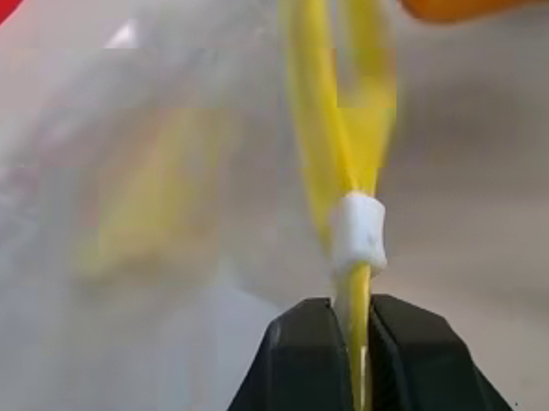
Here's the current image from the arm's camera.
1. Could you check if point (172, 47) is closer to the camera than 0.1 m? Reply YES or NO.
NO
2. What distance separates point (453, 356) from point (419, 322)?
0.008 m
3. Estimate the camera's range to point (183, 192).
0.230 m
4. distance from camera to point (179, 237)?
0.216 m
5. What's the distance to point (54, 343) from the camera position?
0.205 m
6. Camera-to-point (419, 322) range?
0.083 m
